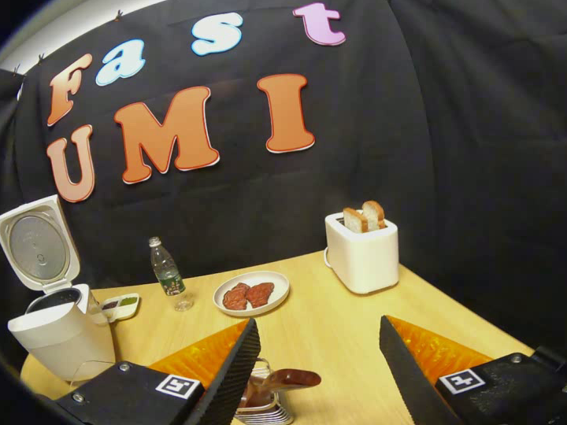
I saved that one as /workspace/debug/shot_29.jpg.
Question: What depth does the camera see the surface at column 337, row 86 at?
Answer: ~77.0 cm

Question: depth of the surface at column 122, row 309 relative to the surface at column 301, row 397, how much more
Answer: ~31.6 cm

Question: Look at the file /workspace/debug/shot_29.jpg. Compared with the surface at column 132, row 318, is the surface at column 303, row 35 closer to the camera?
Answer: No

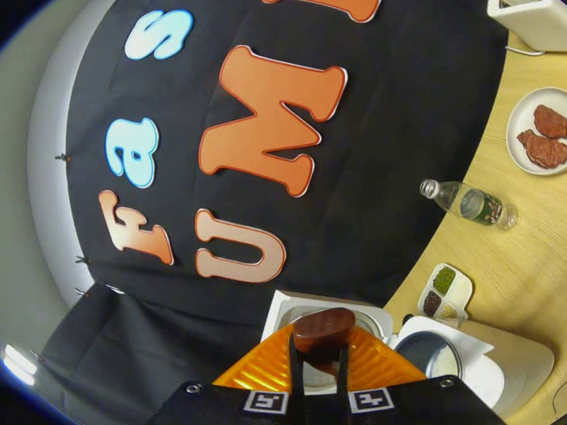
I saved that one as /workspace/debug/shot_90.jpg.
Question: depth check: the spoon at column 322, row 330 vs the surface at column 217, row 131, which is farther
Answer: The surface at column 217, row 131

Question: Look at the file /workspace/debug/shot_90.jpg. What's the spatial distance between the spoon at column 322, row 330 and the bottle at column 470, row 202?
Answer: ~39.0 cm

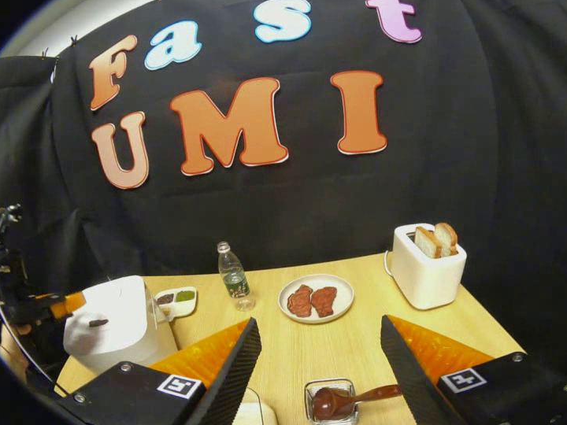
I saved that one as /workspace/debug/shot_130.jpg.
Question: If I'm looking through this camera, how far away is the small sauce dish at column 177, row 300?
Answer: ~68.9 cm

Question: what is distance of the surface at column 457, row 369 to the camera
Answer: ~6.4 cm

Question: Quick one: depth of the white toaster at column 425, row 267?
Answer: ~43.6 cm

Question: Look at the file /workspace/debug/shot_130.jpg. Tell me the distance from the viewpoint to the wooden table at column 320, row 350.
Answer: ~44.2 cm

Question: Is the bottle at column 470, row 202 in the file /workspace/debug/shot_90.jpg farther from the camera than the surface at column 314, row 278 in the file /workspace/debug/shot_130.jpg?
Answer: No

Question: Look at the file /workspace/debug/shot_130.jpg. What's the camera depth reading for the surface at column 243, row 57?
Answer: ~64.6 cm

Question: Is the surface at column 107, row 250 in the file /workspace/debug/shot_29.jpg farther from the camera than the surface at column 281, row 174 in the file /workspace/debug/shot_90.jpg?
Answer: Yes

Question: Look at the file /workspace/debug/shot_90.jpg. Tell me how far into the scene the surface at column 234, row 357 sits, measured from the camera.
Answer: ~78.6 cm

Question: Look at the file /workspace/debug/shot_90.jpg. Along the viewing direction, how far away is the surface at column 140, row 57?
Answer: ~49.7 cm

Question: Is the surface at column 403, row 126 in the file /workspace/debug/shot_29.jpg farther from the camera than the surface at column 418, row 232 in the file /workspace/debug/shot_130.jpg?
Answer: Yes

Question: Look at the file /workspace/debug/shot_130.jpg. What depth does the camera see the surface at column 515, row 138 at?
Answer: ~56.7 cm

